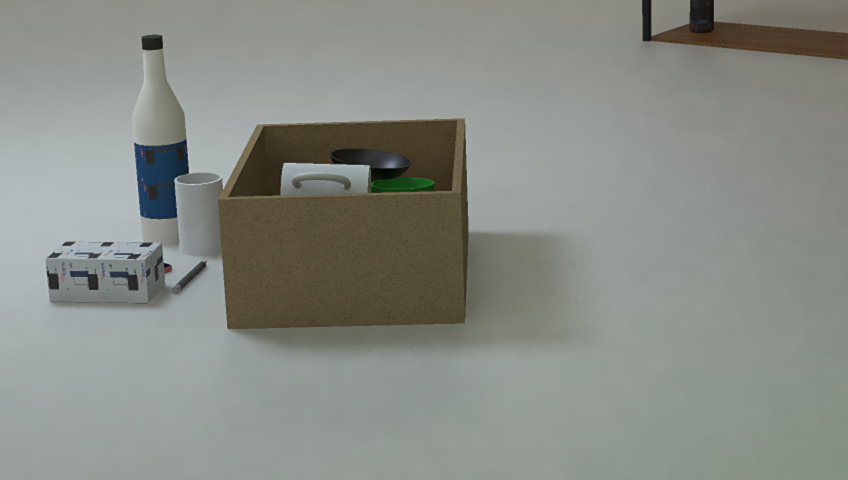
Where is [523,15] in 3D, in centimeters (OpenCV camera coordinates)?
(23.7, -53.5, 439.2)

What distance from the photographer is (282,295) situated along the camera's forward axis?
91.01 inches

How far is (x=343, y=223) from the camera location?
89.81 inches

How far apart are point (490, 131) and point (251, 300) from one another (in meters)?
1.061

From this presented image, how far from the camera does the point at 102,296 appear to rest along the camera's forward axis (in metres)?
2.444

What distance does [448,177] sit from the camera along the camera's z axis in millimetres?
2662

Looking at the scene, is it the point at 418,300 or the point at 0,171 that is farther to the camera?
the point at 0,171

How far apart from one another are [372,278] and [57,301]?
17.83 inches

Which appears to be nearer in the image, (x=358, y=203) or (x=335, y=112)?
(x=358, y=203)

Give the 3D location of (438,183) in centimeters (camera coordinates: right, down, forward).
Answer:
(2.1, -8.2, 266.5)

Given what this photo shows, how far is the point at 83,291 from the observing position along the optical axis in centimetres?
244.6

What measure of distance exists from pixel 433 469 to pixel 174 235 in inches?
35.90

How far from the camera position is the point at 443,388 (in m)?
2.105

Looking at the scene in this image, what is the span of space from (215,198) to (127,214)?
28.7 centimetres

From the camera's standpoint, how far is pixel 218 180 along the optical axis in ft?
8.593

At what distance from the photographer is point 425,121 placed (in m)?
2.639

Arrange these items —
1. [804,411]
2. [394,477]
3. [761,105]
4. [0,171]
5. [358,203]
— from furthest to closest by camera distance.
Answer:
[761,105] > [0,171] > [358,203] > [804,411] > [394,477]
